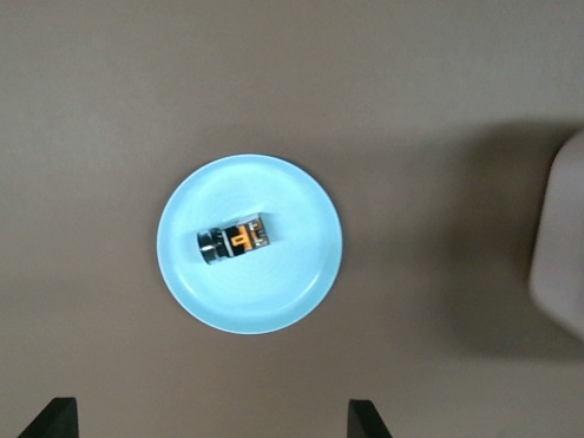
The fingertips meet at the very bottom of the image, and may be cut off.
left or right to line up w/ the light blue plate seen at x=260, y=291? right
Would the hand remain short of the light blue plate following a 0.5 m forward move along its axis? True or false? false
